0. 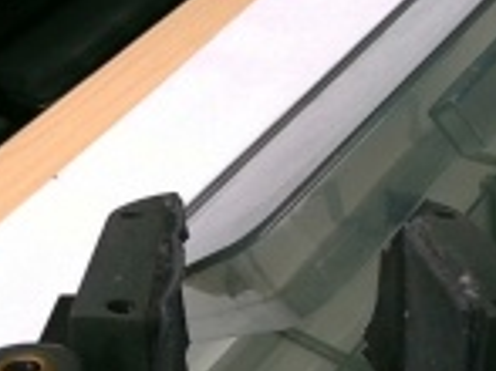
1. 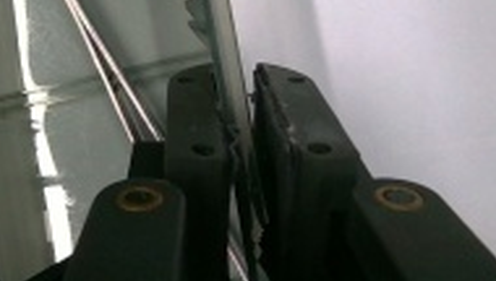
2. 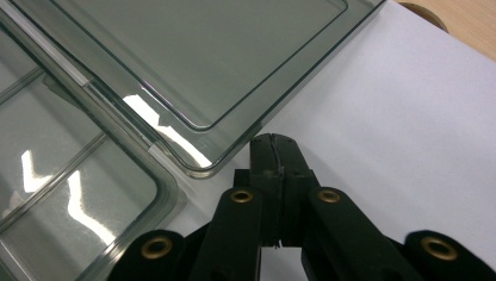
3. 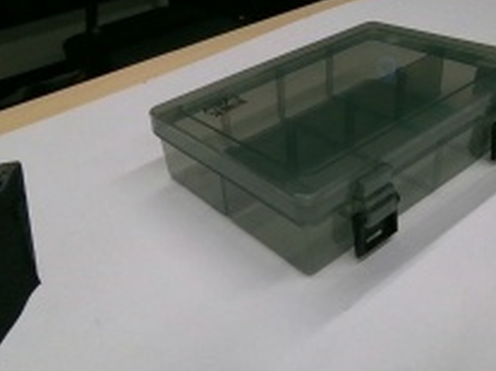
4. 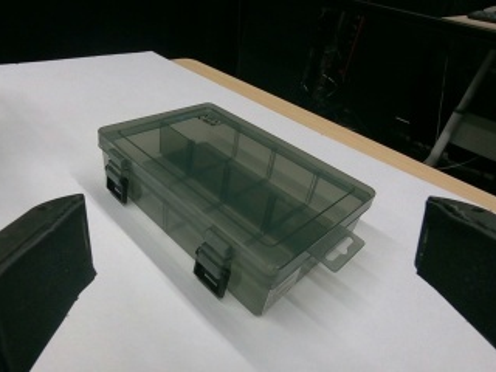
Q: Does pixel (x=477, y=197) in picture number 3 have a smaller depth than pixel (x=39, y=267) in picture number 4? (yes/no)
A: No
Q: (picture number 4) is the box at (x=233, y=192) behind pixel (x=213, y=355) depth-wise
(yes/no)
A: Yes
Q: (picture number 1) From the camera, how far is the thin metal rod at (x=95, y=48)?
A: ~12.3 centimetres
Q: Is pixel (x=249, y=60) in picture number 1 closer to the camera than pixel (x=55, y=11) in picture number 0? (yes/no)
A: Yes
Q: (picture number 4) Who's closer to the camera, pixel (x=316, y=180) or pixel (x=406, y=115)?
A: Pixel (x=316, y=180)
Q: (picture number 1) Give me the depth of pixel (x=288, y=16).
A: ~12.2 centimetres
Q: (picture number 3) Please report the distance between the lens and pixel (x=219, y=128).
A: ~33.4 centimetres
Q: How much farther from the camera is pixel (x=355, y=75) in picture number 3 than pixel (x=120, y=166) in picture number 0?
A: 6.8 centimetres
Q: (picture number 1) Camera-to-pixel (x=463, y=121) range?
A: ~12.0 centimetres
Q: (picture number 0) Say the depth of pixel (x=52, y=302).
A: ~28.1 centimetres
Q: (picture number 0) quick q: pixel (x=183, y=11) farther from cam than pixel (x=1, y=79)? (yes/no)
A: No
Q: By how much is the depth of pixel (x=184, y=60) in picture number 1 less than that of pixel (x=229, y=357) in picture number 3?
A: 8.9 centimetres
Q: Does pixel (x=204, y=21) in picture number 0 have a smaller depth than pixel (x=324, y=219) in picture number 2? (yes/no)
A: No
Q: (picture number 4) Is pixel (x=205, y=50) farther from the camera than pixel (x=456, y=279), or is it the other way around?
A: Pixel (x=205, y=50)
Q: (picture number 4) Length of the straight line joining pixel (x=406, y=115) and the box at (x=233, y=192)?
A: ~175.0 centimetres
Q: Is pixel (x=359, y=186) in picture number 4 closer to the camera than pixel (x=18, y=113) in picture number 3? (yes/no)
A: Yes
